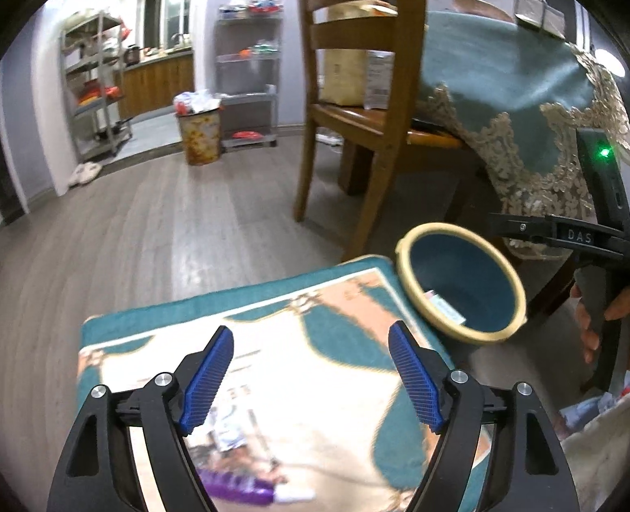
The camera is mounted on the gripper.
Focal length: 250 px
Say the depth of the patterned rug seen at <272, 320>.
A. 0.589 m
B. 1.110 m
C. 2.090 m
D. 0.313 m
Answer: D
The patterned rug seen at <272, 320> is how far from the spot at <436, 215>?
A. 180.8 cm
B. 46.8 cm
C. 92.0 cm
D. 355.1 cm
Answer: C
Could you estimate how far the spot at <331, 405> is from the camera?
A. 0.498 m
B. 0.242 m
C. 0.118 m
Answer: B
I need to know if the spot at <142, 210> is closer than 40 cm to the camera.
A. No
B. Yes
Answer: A
